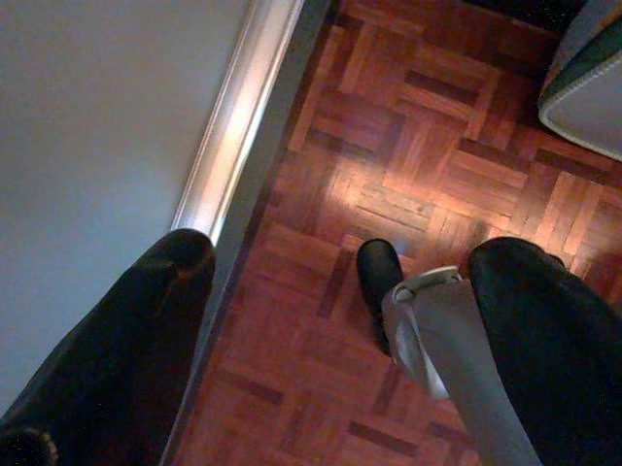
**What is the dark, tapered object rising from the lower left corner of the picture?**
A gripper finger

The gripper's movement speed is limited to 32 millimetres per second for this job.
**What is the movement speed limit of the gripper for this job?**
The movement speed limit is 32 millimetres per second.

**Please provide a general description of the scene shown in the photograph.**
The view looks down past two dark gripper fingers onto a reddish-brown parquet floor. A pale grey surface with a shiny, light-coloured strip along its edge is on the left, and a grey object with a rounded corner and a pale edge is at the upper right. Towards the lower right, a light grey, elongated object extends beside a small black, rounded one.

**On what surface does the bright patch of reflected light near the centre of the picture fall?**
On the wooden floor

**Camera distance of the point seen at column 238, row 126, in m? Just the number.**
0.546

